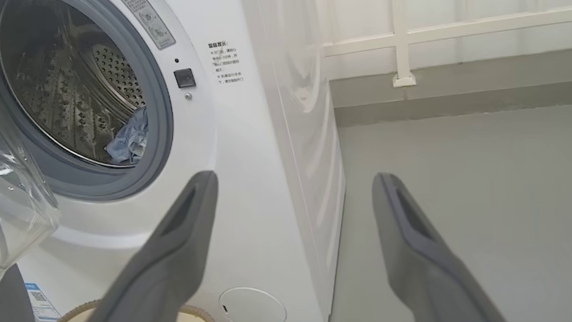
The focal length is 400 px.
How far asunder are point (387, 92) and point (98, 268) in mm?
1003

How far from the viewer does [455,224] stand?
817 mm

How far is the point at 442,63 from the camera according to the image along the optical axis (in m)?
1.399

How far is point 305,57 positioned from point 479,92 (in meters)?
0.759

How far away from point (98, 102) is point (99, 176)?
32.2 cm

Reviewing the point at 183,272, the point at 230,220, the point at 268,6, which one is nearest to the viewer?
the point at 183,272

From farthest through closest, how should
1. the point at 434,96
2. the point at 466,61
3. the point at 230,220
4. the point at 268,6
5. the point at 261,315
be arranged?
the point at 466,61
the point at 434,96
the point at 261,315
the point at 230,220
the point at 268,6

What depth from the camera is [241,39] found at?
1.332 ft

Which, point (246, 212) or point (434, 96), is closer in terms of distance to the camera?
point (246, 212)

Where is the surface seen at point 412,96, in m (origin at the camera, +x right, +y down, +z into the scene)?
(0.396, -0.204, 1.235)

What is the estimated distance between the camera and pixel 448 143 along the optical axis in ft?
3.580

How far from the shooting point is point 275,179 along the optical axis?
1.613ft

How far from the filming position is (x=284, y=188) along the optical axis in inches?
19.55

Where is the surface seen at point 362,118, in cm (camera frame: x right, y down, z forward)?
(24.6, -13.9, 128.4)

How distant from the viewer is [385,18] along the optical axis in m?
1.308

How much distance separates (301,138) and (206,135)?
0.483 feet

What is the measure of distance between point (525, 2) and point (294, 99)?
3.445 ft

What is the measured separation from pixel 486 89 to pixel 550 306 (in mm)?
737

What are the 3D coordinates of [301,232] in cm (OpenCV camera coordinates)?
(2.0, 9.7, 53.9)

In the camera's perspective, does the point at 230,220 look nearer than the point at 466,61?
Yes

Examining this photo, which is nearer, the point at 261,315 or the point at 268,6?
the point at 268,6

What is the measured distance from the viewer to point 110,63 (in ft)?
2.928

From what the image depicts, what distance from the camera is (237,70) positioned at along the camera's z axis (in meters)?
0.424
